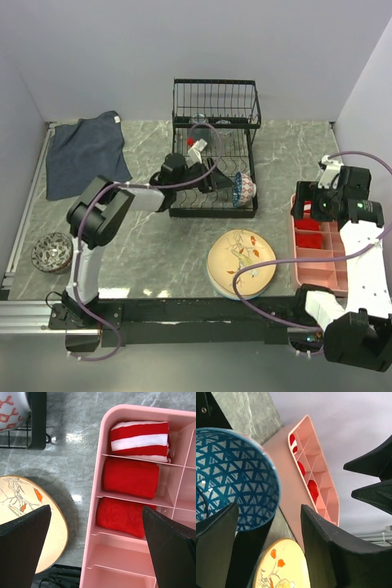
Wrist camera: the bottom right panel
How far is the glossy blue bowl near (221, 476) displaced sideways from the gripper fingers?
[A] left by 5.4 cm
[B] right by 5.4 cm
[A] left by 5.4 cm
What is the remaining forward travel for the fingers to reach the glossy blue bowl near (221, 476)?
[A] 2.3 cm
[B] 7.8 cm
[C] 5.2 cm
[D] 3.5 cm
[C] 5.2 cm
